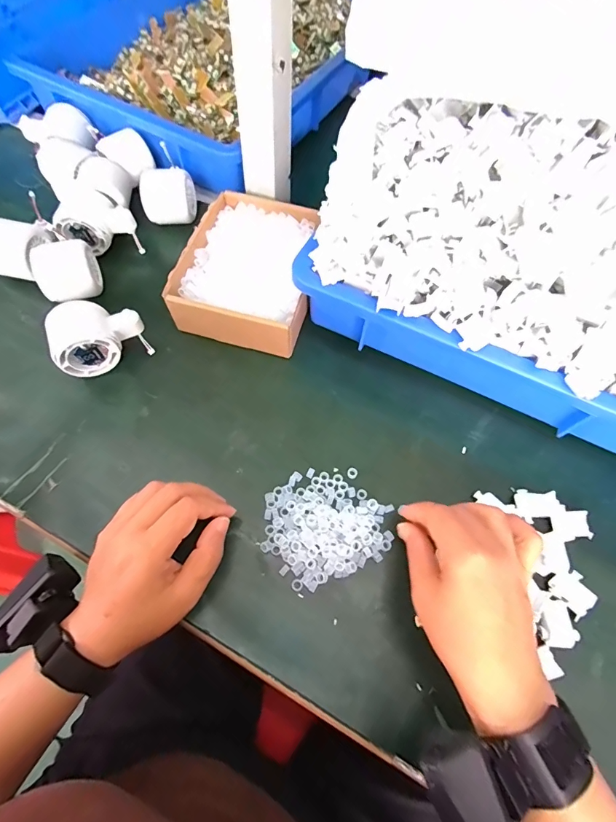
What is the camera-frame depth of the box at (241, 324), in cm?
45.6
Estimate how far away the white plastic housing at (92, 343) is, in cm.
40.7
